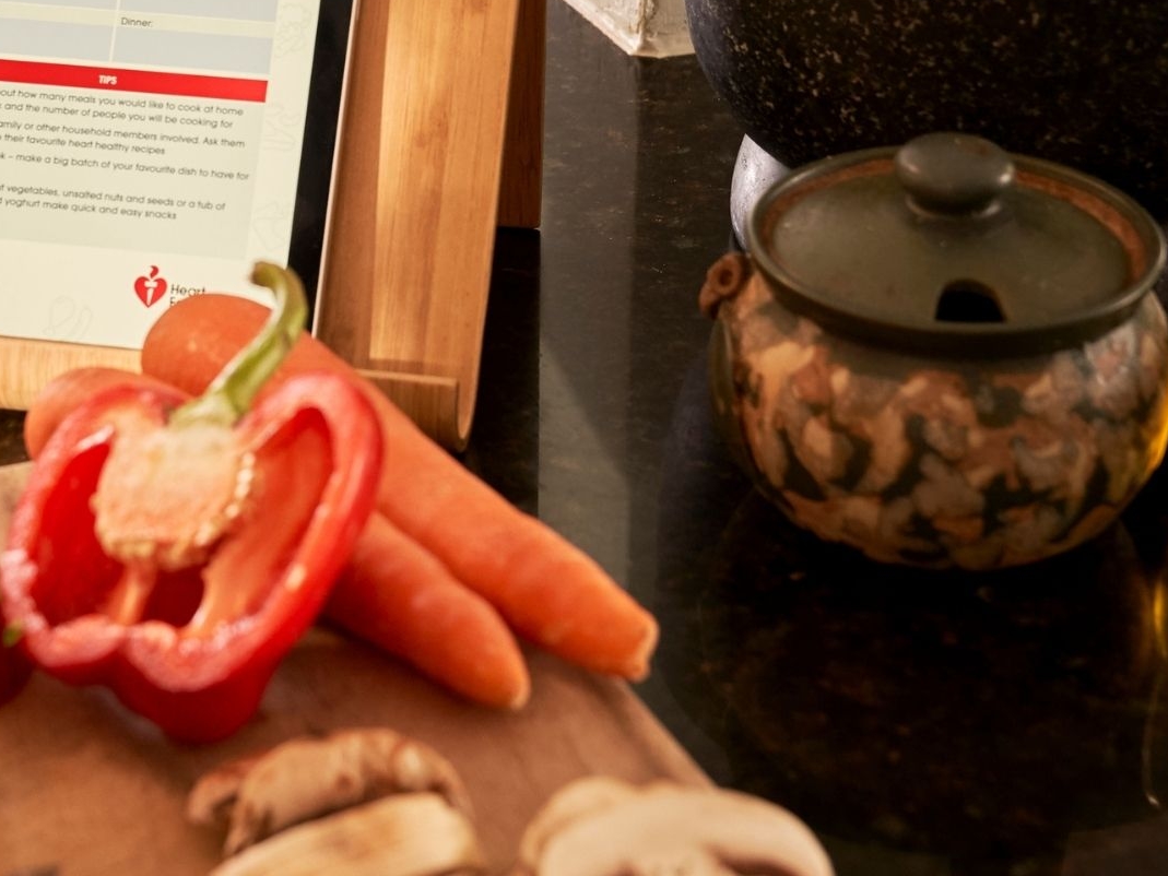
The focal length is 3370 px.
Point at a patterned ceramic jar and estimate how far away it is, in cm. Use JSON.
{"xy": [943, 353], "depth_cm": 86.2}
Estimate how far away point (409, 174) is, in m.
0.995
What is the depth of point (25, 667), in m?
0.864
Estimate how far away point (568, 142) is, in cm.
118.0
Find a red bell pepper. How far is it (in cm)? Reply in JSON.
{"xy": [195, 529], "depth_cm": 83.8}
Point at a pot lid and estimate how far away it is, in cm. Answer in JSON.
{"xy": [956, 248], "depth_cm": 87.8}
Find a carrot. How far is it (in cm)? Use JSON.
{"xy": [437, 504], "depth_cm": 90.1}
